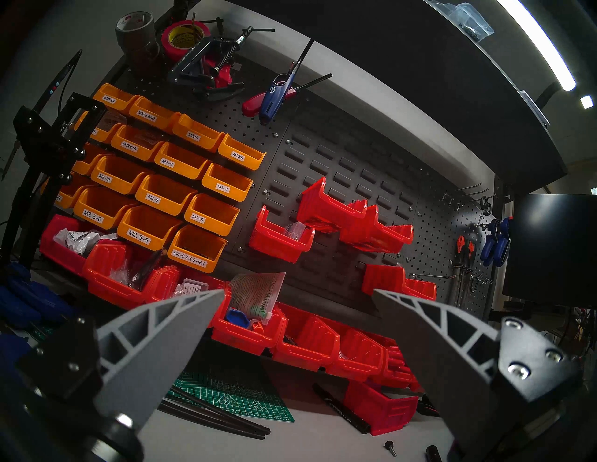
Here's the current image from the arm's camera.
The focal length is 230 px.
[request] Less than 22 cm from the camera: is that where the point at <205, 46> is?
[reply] Nope.
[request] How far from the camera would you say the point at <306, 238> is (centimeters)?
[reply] About 40.8 cm.
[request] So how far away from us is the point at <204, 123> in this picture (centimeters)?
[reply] About 52.5 cm.
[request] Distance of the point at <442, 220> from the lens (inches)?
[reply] About 28.3 in.
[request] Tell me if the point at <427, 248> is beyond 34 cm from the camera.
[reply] Yep.
